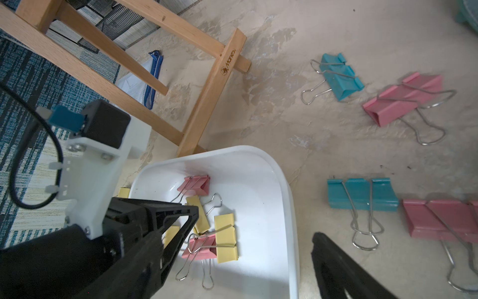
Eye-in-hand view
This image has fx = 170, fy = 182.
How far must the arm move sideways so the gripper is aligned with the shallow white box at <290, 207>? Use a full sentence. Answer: The lateral offset of the shallow white box at <290, 207> from the gripper fingertips is 1.7 in right.
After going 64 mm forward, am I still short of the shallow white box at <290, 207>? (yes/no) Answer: No
